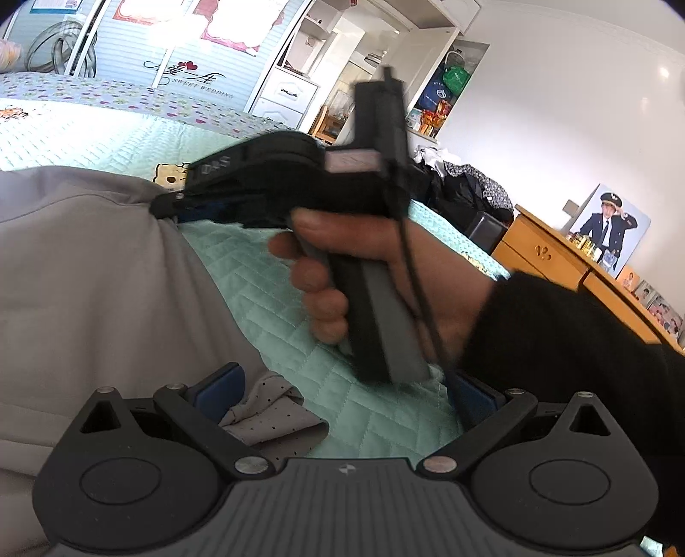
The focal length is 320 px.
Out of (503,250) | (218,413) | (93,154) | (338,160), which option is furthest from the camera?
(503,250)

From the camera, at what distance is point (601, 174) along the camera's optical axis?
4.415 feet

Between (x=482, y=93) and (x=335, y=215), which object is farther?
(x=482, y=93)

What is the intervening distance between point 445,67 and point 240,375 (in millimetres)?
3034

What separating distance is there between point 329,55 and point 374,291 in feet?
16.389

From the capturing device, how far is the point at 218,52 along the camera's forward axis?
1523 millimetres

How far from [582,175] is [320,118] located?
4061 millimetres

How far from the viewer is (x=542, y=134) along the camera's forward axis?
1.645m

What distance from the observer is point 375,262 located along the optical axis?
0.557 feet

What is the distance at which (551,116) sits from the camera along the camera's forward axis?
157.1 centimetres

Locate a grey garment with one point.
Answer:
(86, 279)

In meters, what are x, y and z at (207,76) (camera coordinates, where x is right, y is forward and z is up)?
(-0.919, 1.609, 1.462)

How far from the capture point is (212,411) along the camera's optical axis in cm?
9.7

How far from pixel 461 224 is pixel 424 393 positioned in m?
1.583

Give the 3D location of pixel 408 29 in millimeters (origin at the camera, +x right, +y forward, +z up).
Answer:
(651, 2401, 2764)

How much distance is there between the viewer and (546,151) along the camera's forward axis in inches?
64.37

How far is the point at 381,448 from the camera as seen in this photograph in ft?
0.452

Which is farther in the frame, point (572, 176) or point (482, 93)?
point (482, 93)

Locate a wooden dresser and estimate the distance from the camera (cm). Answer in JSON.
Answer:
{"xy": [552, 257], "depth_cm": 115.1}
